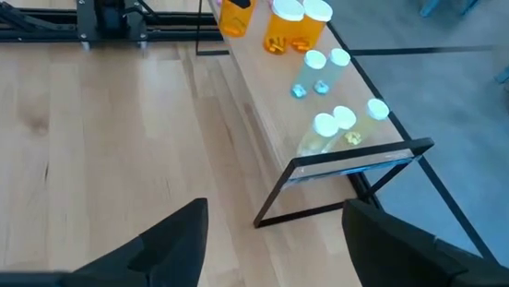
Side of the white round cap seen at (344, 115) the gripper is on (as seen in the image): left
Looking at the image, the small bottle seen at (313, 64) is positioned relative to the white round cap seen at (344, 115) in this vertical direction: up.
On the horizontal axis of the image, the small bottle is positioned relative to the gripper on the right.
